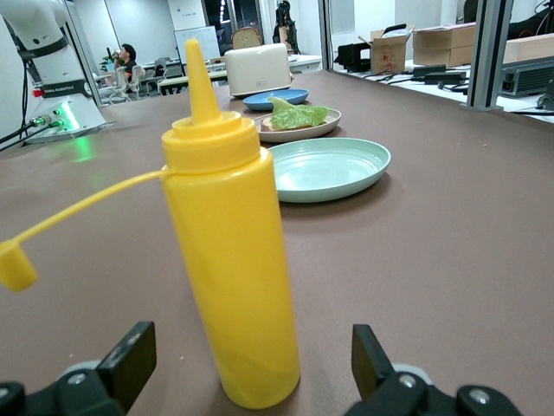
- the mint-green plate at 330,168 sideways distance from gripper (centimeters; count right as positive): 8.4
- EE-frame vertical error the bottle at 220,191 (centimeters; use signs: + is up): 7.1
- axial distance tip to the mint-green plate (centimeters): 31.1
